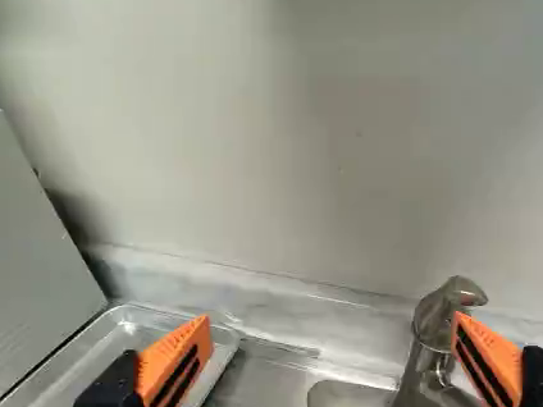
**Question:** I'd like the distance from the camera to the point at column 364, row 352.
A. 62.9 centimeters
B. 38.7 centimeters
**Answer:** B

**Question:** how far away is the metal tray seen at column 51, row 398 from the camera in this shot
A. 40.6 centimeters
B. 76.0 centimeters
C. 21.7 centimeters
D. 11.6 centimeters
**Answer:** A

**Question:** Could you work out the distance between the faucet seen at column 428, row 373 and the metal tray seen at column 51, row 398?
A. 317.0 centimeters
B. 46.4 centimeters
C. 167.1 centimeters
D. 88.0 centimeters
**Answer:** B

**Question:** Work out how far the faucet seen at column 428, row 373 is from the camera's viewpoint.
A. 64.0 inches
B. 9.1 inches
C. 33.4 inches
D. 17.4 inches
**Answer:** B

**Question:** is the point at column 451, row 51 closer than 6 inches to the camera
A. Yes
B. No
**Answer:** B

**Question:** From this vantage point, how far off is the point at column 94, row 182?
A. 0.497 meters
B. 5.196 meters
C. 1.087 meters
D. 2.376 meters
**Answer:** A

